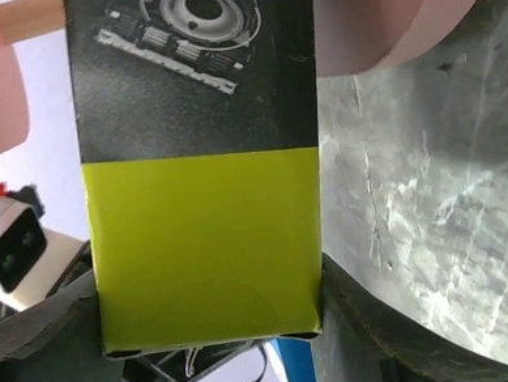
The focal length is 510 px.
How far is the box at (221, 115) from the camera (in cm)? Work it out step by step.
Actual size ≈ 5.3 cm
Endpoints: (77, 122), (315, 112)
Size in the image = √((315 − 77)² + (122 − 112)²) = 238 px
Depth = focal length × actual size / size in the image = 510 × 5.3 / 238 = 11.4 cm
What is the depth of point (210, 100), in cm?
11.5
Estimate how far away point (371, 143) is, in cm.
23.3
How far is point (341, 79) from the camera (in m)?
0.24
